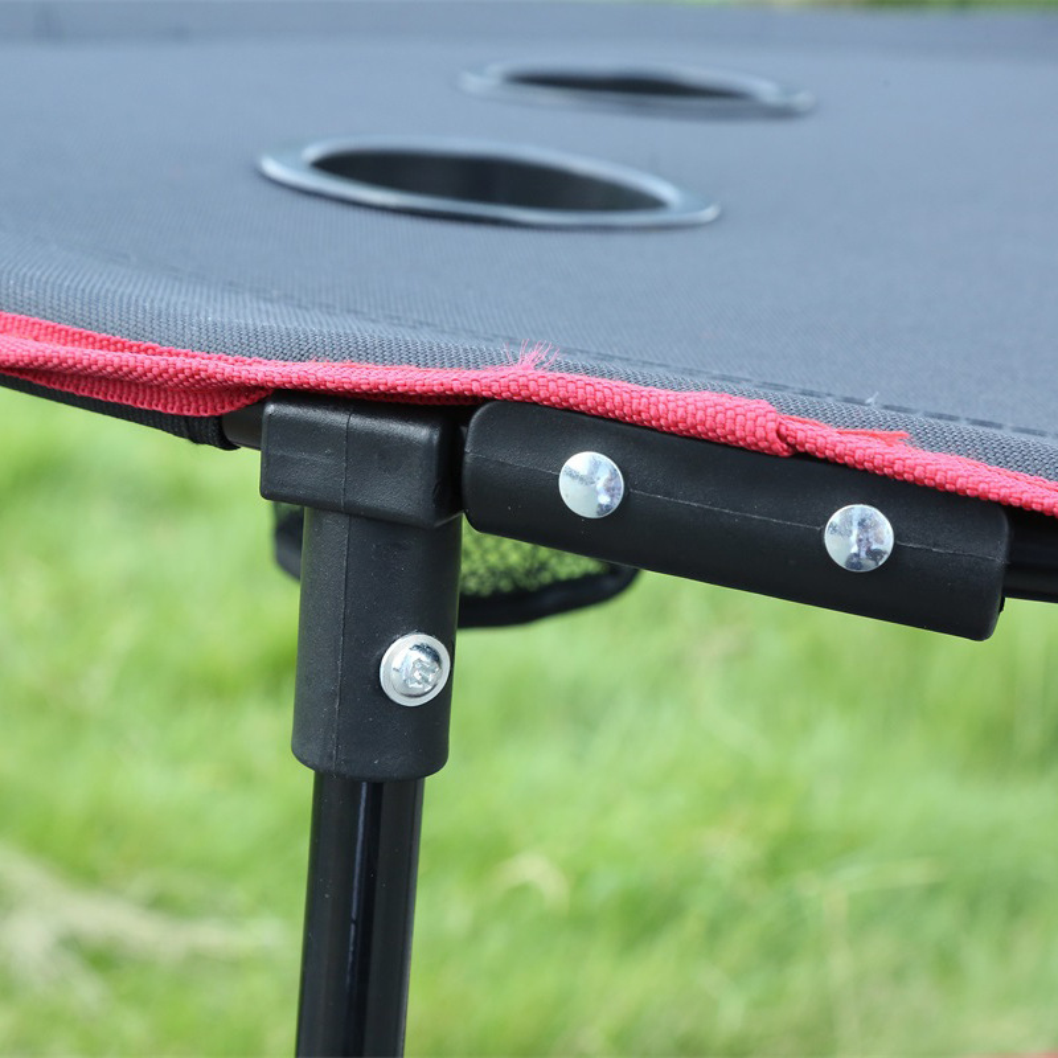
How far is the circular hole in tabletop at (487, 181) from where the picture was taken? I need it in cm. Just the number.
56.9
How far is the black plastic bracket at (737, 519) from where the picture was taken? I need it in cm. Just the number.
32.4
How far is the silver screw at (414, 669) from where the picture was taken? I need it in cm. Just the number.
36.0
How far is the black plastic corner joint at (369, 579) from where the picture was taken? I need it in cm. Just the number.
35.5
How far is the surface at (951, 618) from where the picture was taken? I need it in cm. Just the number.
32.0
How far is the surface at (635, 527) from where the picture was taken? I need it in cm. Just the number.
32.8
